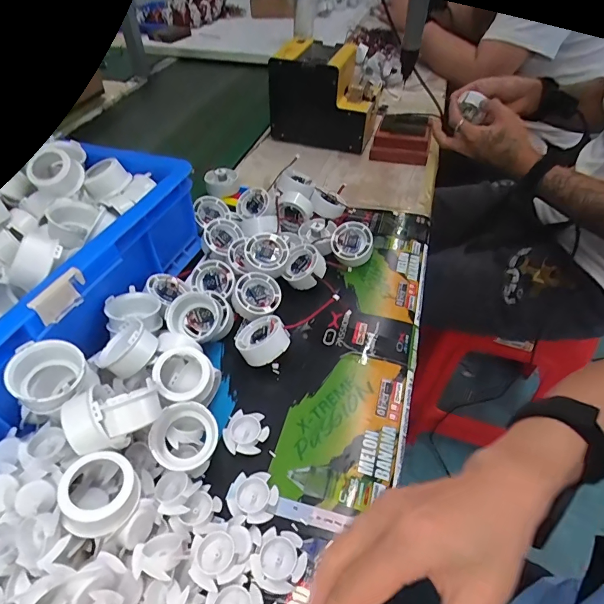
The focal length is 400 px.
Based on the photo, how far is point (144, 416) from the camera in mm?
313

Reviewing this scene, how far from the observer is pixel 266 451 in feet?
1.210

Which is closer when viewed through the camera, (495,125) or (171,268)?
(171,268)

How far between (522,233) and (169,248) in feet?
2.089

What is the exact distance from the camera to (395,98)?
3.187 ft

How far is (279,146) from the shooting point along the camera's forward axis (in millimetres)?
788

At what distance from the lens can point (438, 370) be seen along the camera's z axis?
87.8 centimetres

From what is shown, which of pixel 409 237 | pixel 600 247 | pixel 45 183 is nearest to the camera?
pixel 45 183

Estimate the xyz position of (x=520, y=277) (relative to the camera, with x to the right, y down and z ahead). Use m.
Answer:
(0.364, -0.041, 0.670)

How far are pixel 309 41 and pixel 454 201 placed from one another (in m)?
0.447

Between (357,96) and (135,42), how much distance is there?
2.120 feet

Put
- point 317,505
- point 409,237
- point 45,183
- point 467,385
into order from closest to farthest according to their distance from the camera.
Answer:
point 317,505 < point 45,183 < point 409,237 < point 467,385

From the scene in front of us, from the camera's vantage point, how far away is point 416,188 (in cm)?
66.9

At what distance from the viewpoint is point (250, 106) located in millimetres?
951

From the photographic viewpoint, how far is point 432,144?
29.14 inches

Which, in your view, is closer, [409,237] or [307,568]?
[307,568]

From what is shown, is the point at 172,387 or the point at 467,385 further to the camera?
the point at 467,385

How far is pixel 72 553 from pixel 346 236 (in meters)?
0.422

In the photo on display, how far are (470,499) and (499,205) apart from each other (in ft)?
2.454

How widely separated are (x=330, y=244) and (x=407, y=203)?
183mm

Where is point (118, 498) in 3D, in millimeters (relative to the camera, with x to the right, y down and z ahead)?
(-131, 140, 286)

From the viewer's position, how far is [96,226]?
0.416m

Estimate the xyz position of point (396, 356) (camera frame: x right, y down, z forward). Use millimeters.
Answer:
(102, 58, 434)
